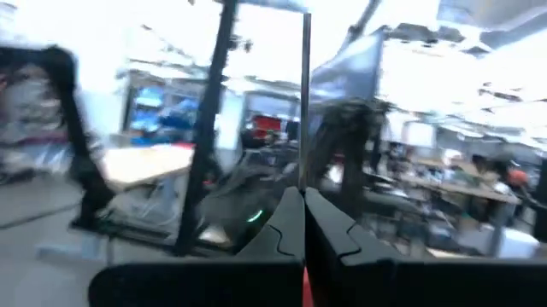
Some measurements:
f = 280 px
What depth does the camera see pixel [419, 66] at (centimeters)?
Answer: Approximately 391.9 cm.
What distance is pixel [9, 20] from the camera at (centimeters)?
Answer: Roughly 337.2 cm.
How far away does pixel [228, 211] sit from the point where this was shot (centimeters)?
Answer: About 28.0 cm from the camera.
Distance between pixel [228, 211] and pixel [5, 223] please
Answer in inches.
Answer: roughly 116.4 in
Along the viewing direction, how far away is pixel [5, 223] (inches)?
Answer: Roughly 88.0 in from the viewpoint.
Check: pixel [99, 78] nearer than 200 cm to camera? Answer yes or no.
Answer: no
